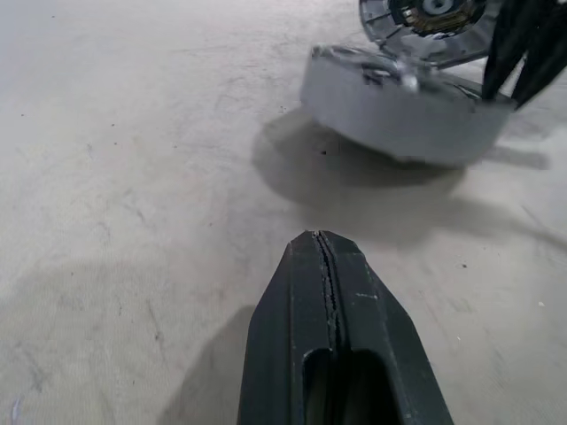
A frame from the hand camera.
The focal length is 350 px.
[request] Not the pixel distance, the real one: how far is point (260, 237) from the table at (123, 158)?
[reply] 9.0 cm.
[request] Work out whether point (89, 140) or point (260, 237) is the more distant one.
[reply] Point (89, 140).
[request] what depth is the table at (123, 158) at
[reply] 18.1 cm.
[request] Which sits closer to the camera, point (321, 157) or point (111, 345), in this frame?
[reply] Point (111, 345).
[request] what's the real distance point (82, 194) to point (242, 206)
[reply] 7.6 cm.
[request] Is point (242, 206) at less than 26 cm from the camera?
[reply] Yes.
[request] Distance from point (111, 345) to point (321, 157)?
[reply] 12.3 cm.
